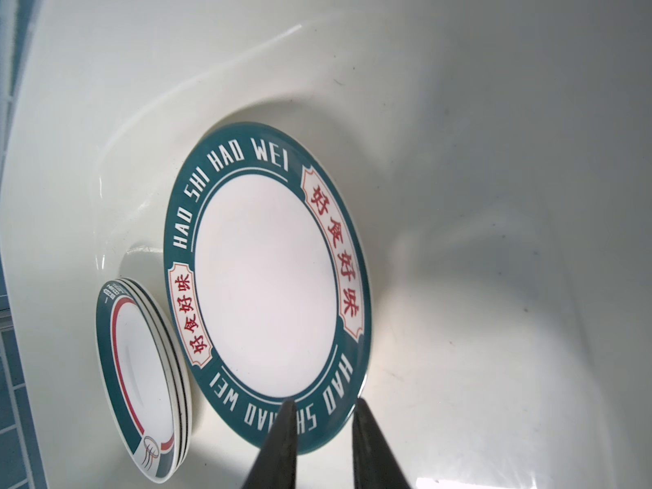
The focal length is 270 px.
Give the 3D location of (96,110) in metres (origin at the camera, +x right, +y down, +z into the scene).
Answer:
(-0.135, -0.074, 0.161)

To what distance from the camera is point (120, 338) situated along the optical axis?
0.285 meters

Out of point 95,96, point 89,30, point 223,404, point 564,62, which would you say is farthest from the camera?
point 223,404

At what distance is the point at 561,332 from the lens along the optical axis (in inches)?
3.70

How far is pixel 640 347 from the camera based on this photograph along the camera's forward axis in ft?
0.277

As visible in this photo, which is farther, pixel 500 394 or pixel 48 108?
pixel 48 108

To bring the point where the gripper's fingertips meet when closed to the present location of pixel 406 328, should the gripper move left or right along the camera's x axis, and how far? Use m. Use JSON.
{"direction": "right", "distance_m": 0.038}

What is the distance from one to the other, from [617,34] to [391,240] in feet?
0.279

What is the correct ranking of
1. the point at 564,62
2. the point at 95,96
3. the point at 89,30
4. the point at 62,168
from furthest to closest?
the point at 62,168
the point at 95,96
the point at 89,30
the point at 564,62

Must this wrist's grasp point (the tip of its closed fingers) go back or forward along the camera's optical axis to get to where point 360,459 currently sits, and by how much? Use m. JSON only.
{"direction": "back", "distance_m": 0.025}

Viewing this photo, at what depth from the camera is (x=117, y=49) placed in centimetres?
12.2

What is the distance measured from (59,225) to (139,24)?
0.260 m

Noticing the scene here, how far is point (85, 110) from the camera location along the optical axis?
6.30 inches

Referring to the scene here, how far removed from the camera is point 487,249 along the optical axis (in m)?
0.102

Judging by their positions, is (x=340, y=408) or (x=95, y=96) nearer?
(x=340, y=408)

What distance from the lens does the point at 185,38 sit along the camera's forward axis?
118 mm

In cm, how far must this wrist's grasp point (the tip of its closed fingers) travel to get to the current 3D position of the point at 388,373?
4.9

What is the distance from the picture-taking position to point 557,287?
94 mm

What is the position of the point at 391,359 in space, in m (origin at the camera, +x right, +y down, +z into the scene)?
(0.030, 0.050, 0.127)

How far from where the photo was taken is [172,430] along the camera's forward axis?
23.8cm

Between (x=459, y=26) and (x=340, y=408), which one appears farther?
(x=340, y=408)

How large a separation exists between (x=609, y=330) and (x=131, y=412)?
1.253ft

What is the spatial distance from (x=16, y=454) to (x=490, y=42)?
0.840m

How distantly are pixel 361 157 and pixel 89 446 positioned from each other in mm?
402

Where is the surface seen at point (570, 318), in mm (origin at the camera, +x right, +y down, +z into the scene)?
(81, 23, 93)

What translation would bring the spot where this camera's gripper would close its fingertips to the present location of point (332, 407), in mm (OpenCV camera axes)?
(7, 20, 38)

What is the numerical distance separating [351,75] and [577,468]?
0.156m
